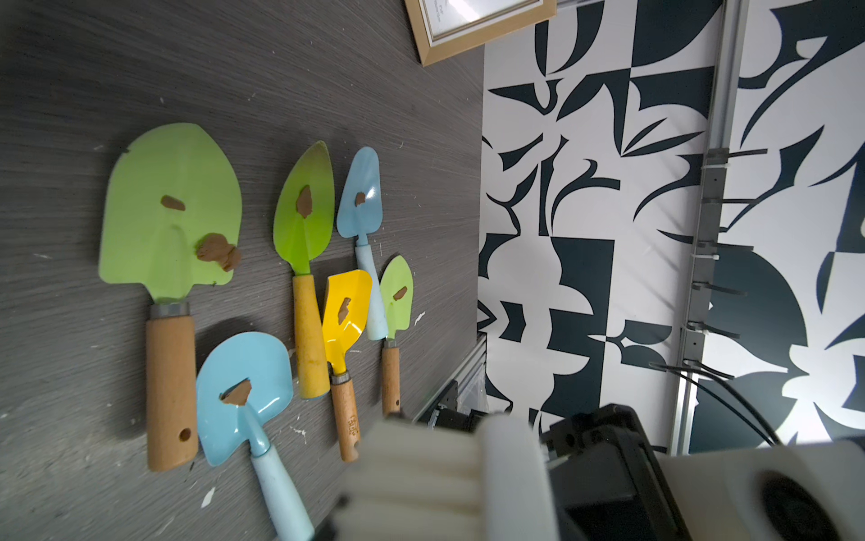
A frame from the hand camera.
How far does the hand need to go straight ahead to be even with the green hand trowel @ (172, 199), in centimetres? 11.8 cm
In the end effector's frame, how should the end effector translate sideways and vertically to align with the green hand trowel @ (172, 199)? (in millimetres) left by 164 mm, up by 36 mm
